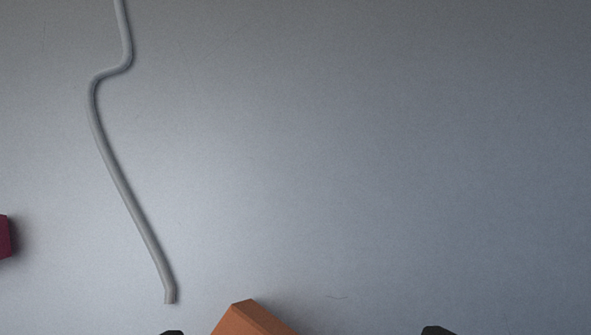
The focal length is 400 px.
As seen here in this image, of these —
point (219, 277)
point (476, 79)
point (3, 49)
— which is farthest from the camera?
point (3, 49)

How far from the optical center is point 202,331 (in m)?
0.19

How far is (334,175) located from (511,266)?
0.10 meters

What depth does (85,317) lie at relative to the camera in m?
0.20

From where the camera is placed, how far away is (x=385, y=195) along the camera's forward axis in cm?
20.7

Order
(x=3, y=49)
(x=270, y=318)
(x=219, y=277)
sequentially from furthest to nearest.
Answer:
(x=3, y=49) → (x=219, y=277) → (x=270, y=318)

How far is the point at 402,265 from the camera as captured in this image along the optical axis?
0.646 ft

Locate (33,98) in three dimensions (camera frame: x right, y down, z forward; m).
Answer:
(-0.154, -0.040, 0.234)

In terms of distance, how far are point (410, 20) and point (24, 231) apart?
245 millimetres

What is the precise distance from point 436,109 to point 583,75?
0.08m

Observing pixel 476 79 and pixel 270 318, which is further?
pixel 476 79

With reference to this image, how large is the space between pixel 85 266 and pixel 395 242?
0.523 ft

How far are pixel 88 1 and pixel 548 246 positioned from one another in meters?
0.30

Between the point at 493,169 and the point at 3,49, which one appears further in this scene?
the point at 3,49

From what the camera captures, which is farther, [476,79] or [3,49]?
[3,49]

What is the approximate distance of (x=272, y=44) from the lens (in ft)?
0.77

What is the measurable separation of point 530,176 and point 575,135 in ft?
0.11

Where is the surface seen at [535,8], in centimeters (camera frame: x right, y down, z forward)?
(13.9, -9.2, 23.1)

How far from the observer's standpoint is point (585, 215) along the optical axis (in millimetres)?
198

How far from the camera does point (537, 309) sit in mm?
188

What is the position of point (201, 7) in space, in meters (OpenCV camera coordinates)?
(-0.057, -0.098, 0.244)

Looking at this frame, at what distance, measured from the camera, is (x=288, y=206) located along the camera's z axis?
20.8cm

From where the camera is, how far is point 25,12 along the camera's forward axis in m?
0.25
